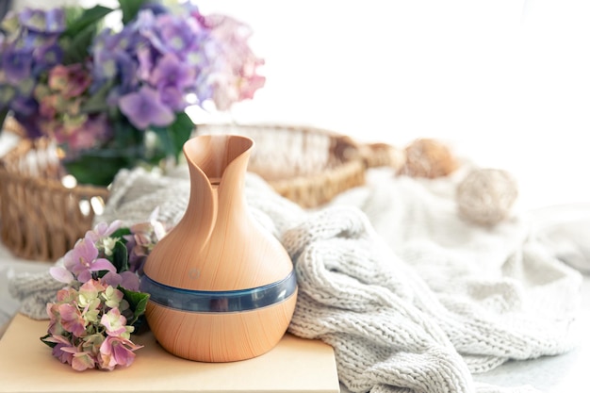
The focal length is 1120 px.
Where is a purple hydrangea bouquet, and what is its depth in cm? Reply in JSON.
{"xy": [101, 297], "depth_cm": 71.0}
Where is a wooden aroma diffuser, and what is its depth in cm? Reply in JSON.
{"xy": [219, 265], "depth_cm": 70.1}
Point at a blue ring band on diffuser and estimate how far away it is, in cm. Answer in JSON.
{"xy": [219, 297], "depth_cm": 69.6}
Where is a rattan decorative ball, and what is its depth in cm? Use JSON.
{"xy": [428, 159], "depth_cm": 113.6}
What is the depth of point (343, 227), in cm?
78.4
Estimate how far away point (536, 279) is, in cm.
92.5
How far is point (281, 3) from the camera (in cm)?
138.4
